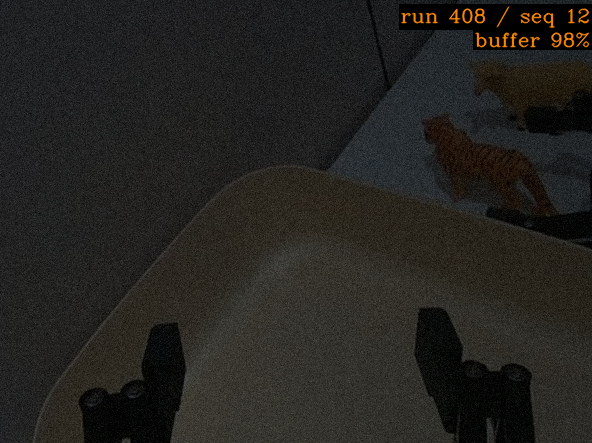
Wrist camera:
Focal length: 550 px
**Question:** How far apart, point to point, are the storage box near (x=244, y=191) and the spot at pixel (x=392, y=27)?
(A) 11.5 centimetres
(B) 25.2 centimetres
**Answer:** (B) 25.2 centimetres

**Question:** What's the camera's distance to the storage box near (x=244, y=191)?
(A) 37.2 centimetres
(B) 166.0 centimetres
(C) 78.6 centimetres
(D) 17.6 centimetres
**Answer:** (A) 37.2 centimetres

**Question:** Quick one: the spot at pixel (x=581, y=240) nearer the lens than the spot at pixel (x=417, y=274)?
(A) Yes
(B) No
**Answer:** (A) Yes

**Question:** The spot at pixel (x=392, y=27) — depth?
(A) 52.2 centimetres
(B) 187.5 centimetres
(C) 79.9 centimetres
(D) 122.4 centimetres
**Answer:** (A) 52.2 centimetres

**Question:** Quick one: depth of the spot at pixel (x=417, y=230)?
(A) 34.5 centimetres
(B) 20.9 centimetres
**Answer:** (A) 34.5 centimetres

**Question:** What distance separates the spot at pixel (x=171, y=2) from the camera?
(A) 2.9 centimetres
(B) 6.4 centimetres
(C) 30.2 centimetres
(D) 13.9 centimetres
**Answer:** (C) 30.2 centimetres

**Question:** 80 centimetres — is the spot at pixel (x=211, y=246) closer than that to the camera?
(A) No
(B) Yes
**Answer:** (B) Yes

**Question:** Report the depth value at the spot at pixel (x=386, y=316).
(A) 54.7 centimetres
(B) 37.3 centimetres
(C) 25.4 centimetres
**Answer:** (B) 37.3 centimetres

